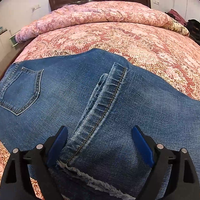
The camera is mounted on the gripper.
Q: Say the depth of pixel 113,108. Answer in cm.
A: 12.4 centimeters
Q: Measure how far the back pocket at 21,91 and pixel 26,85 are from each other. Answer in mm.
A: 17 millimeters
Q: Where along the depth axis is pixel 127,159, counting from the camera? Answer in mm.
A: 87 millimeters
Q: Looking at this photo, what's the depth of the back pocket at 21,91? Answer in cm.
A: 15.2 centimeters
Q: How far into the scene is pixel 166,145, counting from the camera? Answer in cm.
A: 8.9 centimeters
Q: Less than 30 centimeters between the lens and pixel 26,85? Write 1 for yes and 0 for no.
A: 1
